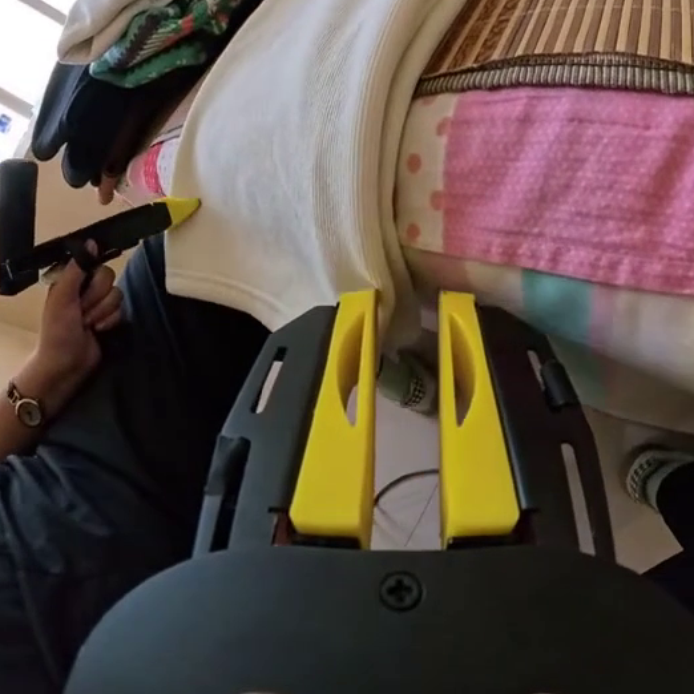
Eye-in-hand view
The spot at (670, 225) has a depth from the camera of 8.6 centimetres.
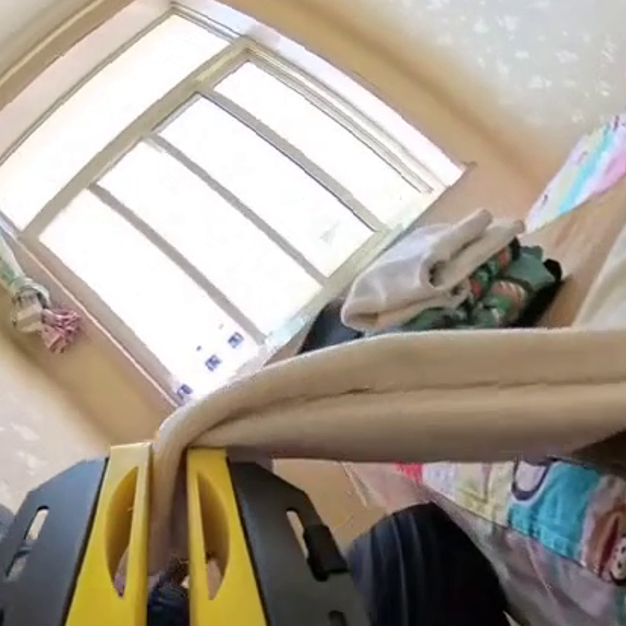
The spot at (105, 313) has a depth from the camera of 196.6 centimetres.
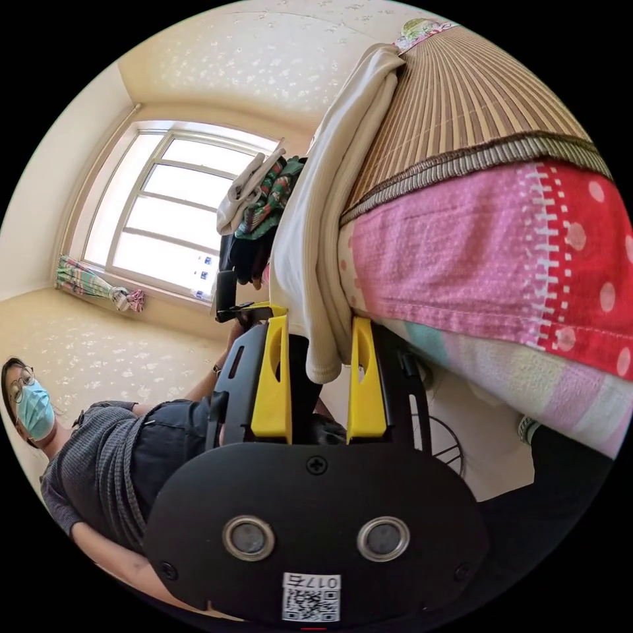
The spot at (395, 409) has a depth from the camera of 6.5 centimetres.
